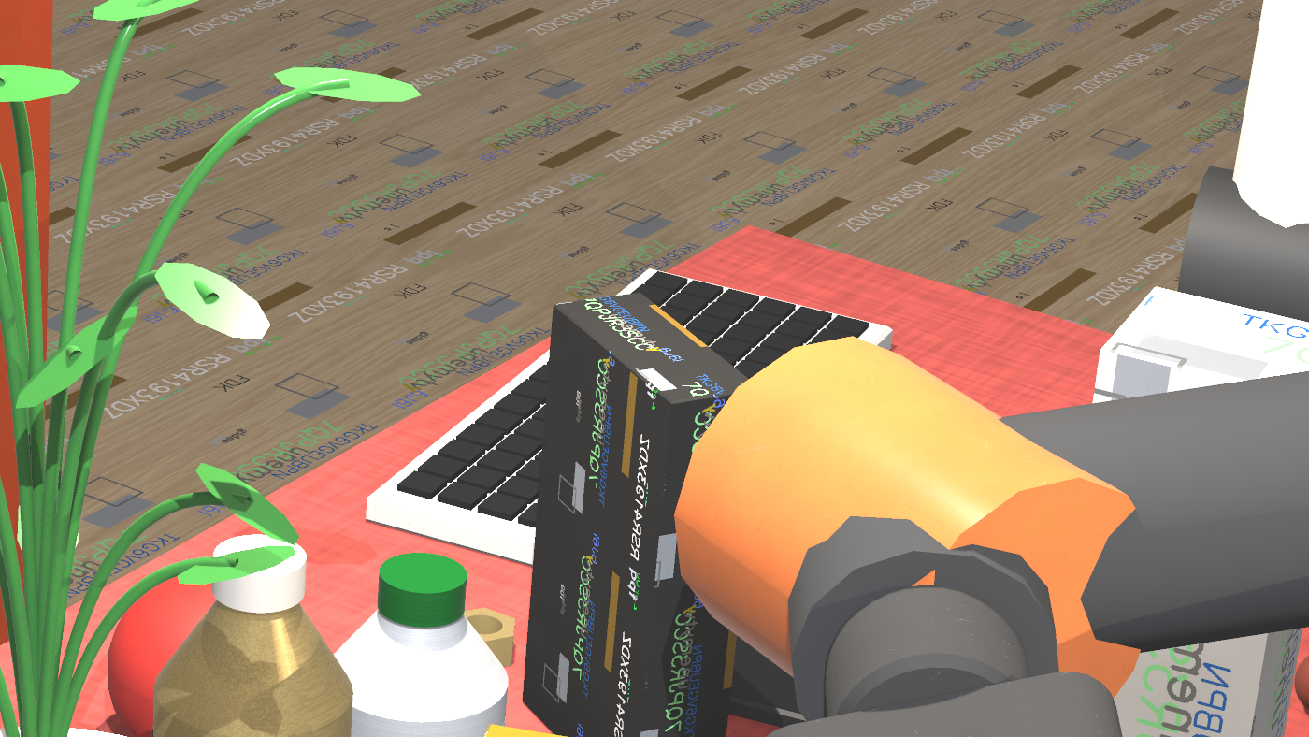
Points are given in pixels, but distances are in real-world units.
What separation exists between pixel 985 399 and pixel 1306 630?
244 millimetres

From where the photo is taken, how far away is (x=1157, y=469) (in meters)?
1.170

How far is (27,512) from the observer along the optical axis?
108.0 cm

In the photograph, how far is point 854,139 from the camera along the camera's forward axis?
4.124 m

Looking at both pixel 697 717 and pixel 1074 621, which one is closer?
pixel 1074 621

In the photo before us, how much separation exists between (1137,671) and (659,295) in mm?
511

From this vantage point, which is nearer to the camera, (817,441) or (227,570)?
(227,570)

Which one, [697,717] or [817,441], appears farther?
[697,717]

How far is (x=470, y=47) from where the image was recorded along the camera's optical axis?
4.298 m

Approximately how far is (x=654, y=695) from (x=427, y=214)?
247.1 centimetres

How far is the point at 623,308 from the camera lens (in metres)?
1.397

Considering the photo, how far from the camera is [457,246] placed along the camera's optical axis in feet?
12.298

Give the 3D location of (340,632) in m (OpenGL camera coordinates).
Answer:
(-0.126, -0.106, -1.506)

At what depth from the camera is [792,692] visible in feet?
4.837

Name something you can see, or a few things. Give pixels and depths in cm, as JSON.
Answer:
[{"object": "bottle", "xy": [423, 657], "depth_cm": 126.6}]

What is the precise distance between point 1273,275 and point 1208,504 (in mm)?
396

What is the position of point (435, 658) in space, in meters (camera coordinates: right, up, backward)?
(-0.074, -0.098, -1.266)

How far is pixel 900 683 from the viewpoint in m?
1.089
